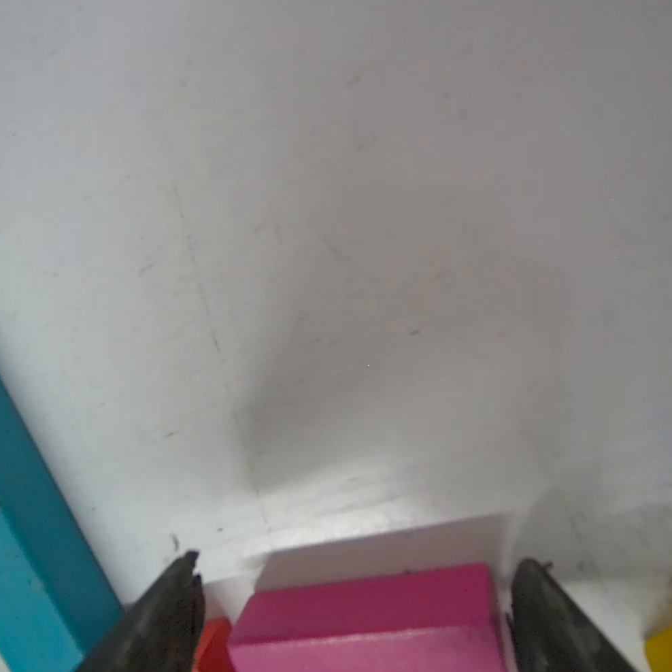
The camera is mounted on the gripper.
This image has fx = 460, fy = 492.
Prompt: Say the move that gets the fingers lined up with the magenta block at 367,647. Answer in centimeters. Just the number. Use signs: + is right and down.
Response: [+0.5, +0.9]

